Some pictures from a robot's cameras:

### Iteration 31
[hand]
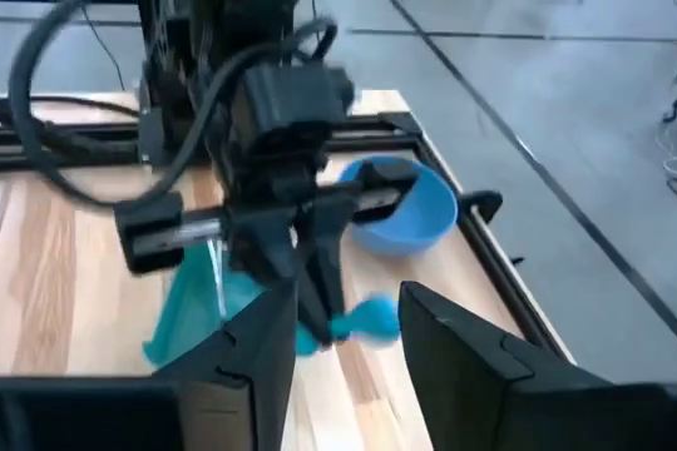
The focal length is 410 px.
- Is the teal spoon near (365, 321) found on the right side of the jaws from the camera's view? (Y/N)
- Y
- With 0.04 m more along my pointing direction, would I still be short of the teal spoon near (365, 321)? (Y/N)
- Y

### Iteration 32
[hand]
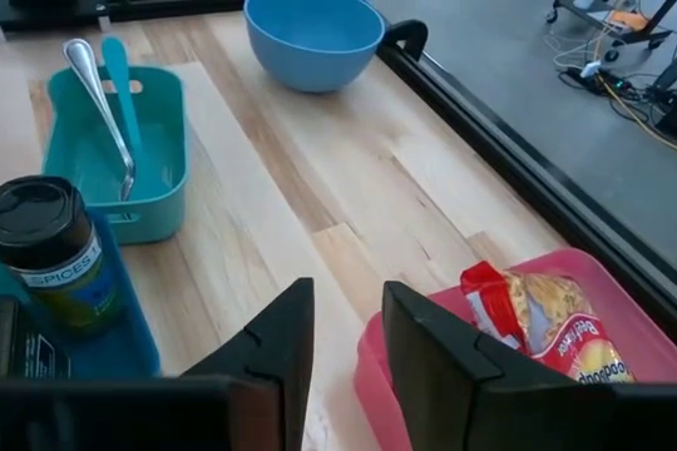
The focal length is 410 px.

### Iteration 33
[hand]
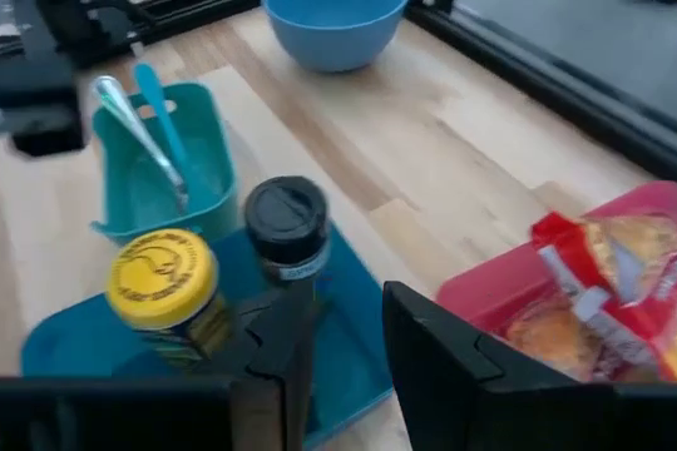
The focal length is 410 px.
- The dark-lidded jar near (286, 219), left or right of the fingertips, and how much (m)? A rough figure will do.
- 0.02 m to the left
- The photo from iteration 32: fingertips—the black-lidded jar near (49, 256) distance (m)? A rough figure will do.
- 0.16 m
